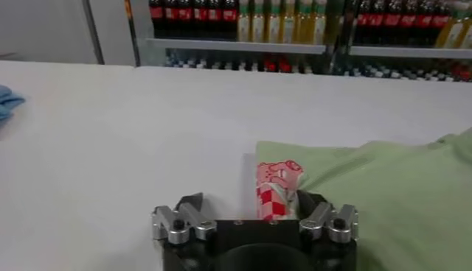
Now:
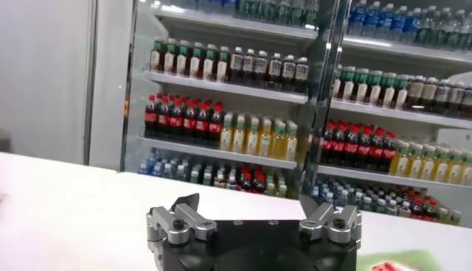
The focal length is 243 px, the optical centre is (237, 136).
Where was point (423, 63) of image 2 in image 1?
out of view
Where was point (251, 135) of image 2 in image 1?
[272, 18]
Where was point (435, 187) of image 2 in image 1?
out of view
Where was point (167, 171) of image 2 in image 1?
hidden
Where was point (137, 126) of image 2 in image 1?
[145, 27]
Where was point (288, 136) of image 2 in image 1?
[316, 15]
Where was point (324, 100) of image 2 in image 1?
out of view
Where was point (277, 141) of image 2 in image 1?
[303, 22]
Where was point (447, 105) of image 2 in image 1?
out of view
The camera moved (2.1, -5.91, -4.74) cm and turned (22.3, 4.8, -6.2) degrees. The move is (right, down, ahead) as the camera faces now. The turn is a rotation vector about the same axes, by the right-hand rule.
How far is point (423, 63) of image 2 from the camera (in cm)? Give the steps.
In image 1: out of view, so can't triangulate
Depth ≈ 140.8 cm
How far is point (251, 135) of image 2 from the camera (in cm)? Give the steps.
In image 1: (272, 18)
Lens distortion: small
Corrected for the turn = (272, 18) rotated by (-22.3, -4.8, 6.2) degrees = (255, 124)
Shift in y = 124 − 135 = -11 px
Pixels from centre = 124 − 136 = -12 px
Depth = (focal length × move down − pixels from centre × move ahead) ÷ shift = (243 × (-5.91) − (-12) × (-4.74)) ÷ (-11) = (-1436.13 − 56.88) ÷ (-11) = -1493.01 ÷ (-11) = 135.7 cm
